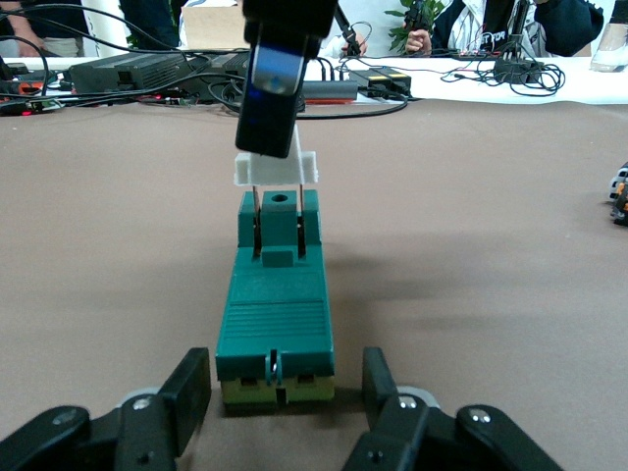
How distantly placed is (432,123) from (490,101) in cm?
19.3

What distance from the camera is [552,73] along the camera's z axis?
76.9 centimetres

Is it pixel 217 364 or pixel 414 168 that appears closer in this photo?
pixel 217 364

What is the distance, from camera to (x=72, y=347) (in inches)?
6.97

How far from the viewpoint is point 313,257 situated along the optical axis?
0.604 ft

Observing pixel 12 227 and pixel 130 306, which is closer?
pixel 130 306

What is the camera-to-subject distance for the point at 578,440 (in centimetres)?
13.6

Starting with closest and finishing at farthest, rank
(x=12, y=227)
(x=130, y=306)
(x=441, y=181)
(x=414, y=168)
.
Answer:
1. (x=130, y=306)
2. (x=12, y=227)
3. (x=441, y=181)
4. (x=414, y=168)

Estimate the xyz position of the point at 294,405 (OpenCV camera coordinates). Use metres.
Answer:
(-0.009, 0.066, 0.150)

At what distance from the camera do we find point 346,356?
0.562 ft

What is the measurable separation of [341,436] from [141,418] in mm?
71

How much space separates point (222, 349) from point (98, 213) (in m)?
0.21

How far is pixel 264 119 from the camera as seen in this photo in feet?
0.51

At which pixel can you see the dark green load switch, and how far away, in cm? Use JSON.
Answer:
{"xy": [275, 304], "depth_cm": 15.8}

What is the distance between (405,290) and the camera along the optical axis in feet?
0.69

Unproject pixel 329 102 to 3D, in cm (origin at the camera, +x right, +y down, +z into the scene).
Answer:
(2.1, -23.3, 64.4)

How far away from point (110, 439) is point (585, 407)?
6.60 inches

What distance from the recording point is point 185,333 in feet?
0.60
